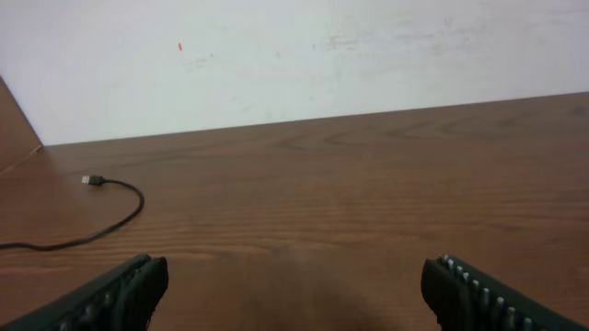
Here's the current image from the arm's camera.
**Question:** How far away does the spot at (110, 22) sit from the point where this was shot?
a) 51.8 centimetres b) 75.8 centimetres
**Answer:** a

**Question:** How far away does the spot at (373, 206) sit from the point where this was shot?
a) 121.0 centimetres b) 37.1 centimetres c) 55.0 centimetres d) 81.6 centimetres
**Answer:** b

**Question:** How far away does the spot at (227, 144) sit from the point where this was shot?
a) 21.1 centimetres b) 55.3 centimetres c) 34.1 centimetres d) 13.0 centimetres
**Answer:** b

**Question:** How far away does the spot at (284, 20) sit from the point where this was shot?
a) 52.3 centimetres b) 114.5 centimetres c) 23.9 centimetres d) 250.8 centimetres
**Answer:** a

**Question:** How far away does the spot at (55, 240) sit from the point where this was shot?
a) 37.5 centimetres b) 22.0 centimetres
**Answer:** a

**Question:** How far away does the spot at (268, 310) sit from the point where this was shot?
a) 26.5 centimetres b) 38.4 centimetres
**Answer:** a

